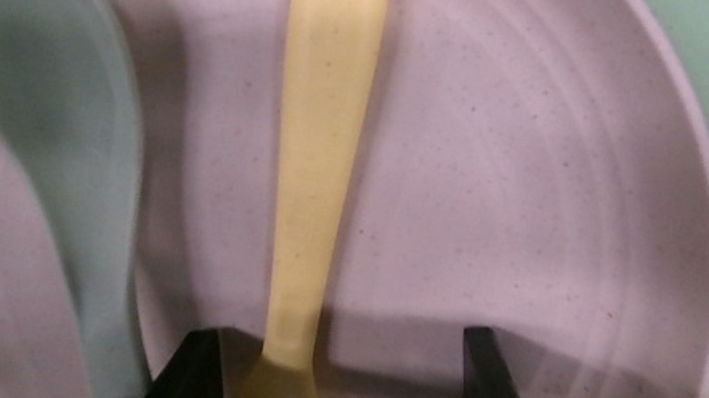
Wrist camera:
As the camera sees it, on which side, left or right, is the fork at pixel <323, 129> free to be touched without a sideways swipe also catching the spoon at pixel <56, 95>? Right.
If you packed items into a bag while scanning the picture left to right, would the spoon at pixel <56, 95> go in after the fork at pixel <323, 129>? No.
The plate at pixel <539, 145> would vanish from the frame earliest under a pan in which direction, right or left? Left.
